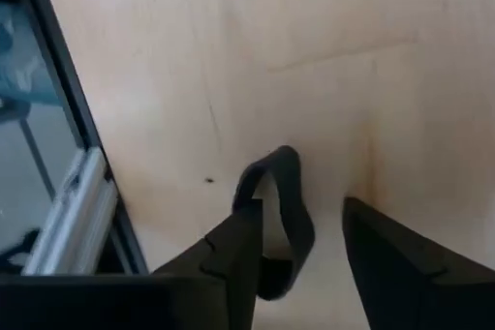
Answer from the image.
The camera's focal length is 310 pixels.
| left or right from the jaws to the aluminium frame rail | Left |
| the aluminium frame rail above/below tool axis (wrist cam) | Down by 2 cm |
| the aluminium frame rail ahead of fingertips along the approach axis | 3 cm |
